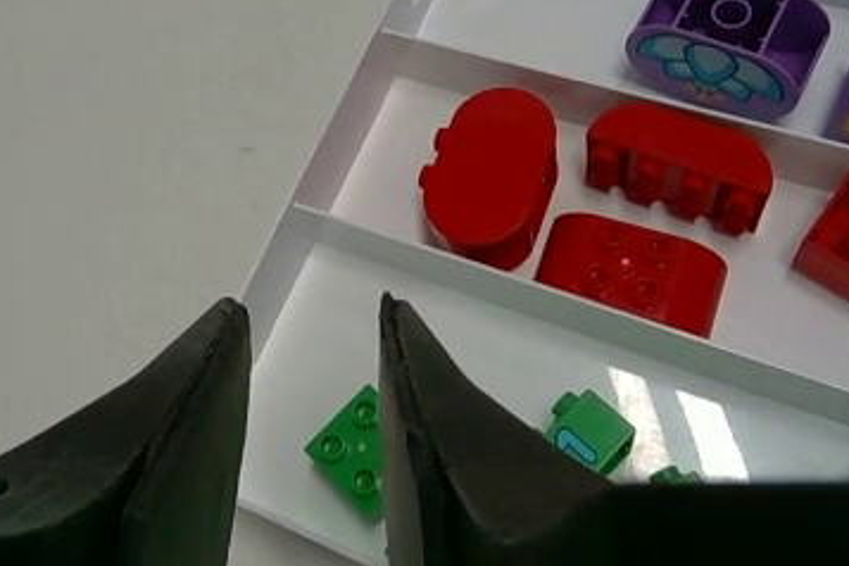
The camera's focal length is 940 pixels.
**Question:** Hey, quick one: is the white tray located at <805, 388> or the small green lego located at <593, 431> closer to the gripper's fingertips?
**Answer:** small green lego

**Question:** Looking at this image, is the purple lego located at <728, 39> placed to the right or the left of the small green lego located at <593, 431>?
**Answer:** right

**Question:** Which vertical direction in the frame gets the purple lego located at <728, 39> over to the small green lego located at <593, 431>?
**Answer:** down

